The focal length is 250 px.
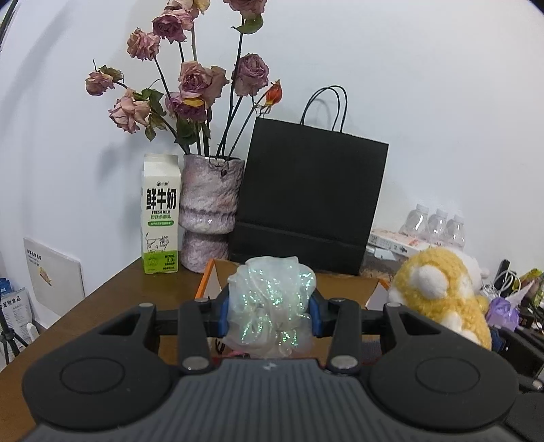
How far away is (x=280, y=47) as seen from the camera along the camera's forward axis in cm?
47.9

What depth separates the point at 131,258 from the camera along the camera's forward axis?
0.654 meters

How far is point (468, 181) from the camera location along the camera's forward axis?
506mm

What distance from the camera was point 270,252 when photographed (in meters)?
0.482

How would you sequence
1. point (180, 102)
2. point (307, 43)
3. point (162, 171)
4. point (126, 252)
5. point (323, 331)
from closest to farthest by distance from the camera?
point (323, 331)
point (180, 102)
point (162, 171)
point (307, 43)
point (126, 252)

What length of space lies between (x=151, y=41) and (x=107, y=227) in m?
0.530

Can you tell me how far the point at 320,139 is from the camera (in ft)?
1.404

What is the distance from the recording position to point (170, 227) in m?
0.460

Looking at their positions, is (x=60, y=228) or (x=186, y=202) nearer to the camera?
(x=186, y=202)

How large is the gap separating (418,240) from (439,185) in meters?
0.169

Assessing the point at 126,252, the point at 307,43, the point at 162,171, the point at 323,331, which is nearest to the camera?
the point at 323,331

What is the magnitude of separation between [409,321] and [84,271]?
36.52 inches

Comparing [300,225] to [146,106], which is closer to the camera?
[146,106]

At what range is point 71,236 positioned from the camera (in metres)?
0.663

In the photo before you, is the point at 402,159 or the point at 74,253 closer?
the point at 402,159

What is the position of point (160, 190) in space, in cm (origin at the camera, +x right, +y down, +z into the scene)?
(-20.0, -6.6, 42.9)

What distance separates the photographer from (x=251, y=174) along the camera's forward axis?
0.453 meters

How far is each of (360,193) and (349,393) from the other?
1.397 feet

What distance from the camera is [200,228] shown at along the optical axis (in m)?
0.467

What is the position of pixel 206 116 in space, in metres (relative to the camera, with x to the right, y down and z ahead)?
(-0.105, -0.180, 0.379)

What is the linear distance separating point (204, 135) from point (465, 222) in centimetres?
66.6

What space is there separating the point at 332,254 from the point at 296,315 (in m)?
0.363

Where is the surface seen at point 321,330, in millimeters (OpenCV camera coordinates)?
(22, 46, 103)
